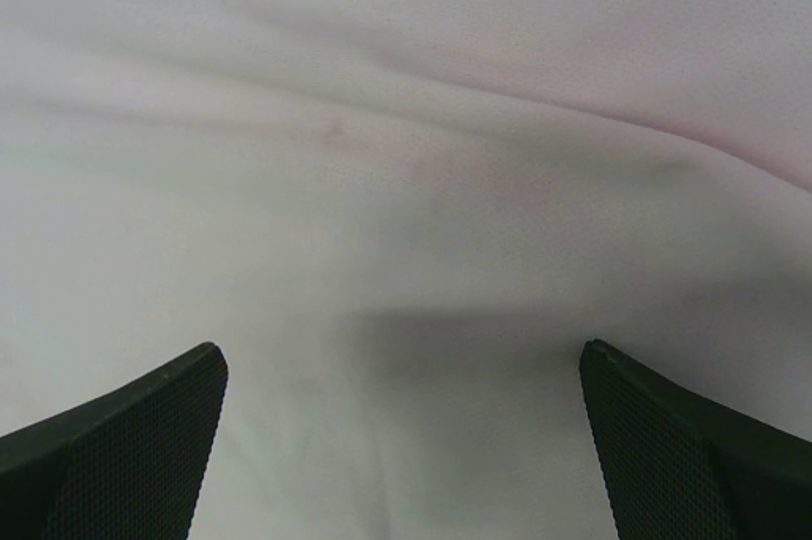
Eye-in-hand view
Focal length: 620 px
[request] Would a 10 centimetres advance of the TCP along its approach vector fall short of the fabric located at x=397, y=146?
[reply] No.
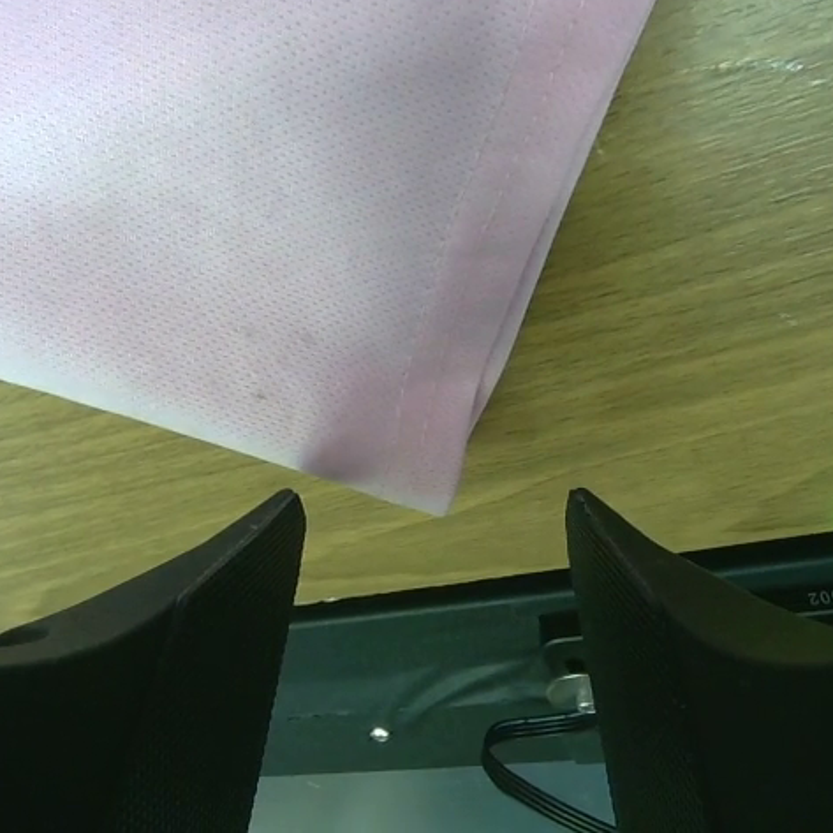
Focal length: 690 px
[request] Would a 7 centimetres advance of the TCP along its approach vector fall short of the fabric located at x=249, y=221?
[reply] No.
